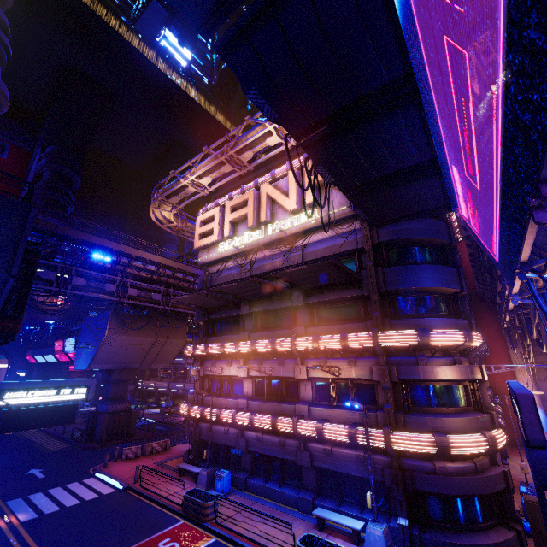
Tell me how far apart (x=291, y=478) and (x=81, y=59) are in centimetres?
8091

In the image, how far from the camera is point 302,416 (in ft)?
53.6

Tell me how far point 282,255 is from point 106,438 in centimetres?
2861

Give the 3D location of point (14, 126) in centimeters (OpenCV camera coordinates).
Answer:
(-5704, -3253, 6034)

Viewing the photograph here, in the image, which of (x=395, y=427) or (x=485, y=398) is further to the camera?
(x=485, y=398)

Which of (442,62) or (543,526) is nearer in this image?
(442,62)

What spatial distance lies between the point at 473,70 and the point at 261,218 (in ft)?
55.4

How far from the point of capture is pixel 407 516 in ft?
40.4

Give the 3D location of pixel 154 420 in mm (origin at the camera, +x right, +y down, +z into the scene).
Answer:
(-17833, 22051, 40906)

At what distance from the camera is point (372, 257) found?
53.5 feet

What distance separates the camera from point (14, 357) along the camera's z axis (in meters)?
46.8

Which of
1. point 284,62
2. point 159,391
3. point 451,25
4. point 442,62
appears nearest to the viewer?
point 451,25

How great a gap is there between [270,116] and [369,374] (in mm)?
13331

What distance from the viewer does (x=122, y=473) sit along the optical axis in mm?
20922

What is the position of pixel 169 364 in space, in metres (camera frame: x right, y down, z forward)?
(-14.14, 12.40, 37.25)

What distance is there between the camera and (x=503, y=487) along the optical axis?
1255cm

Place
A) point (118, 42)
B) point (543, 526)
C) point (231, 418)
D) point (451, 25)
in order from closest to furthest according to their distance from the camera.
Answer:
point (451, 25), point (543, 526), point (231, 418), point (118, 42)

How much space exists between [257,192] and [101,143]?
7898 cm

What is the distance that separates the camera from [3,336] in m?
10.6

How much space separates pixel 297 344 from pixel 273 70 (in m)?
14.0

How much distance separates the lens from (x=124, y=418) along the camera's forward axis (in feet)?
104

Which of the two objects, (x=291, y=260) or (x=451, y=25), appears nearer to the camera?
(x=451, y=25)

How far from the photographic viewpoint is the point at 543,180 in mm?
4695
